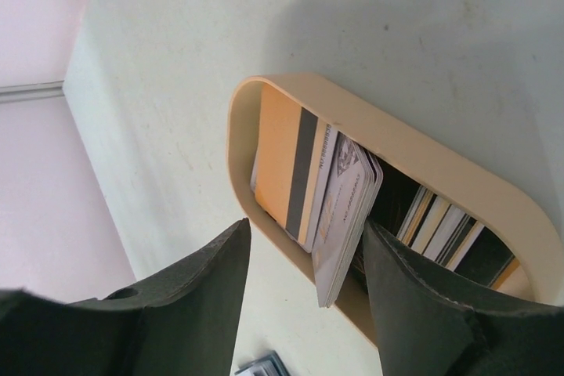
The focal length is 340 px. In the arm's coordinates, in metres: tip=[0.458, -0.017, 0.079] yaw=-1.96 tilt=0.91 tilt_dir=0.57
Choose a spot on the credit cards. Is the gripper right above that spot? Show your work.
Credit cards: pixel (342, 211)
Where the gripper would land: (337, 210)
Offset right in the image: about 0.003 m
Offset up in the image: about 0.001 m
Image right, in the arm's axes = (cos(yaw), sin(yaw)) = (cos(-1.96), sin(-1.96)) = (-0.379, -0.925)
Image up, in the arm's axes = (-sin(yaw), cos(yaw)) = (0.925, -0.379)
Move = offset right * image right + offset up * image up = 0.003 * (-0.379, -0.925) + 0.001 * (0.925, -0.379) = (0.000, -0.003) m
Target = tip + move = (0.458, -0.017) + (0.000, -0.003) = (0.458, -0.020) m
Distance to move = sqrt(0.000^2 + (-0.003)^2) = 0.003 m
Lined up (within 0.02 m)? 0.003 < 0.02, so yes
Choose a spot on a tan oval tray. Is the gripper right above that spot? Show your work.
Tan oval tray: pixel (459, 184)
Where the gripper would land: (337, 210)
Offset right in the image: about 0.048 m
Offset up in the image: about 0.025 m
Image right, in the arm's axes = (cos(yaw), sin(yaw)) = (cos(-1.96), sin(-1.96)) = (-0.379, -0.925)
Image up, in the arm's axes = (-sin(yaw), cos(yaw)) = (0.925, -0.379)
Move = offset right * image right + offset up * image up = 0.048 * (-0.379, -0.925) + 0.025 * (0.925, -0.379) = (0.005, -0.054) m
Target = tip + move = (0.458, -0.017) + (0.005, -0.054) = (0.463, -0.071) m
Distance to move = sqrt(0.005^2 + (-0.054)^2) = 0.054 m
Lined up (within 0.02 m)? 0.054 >= 0.02, so no
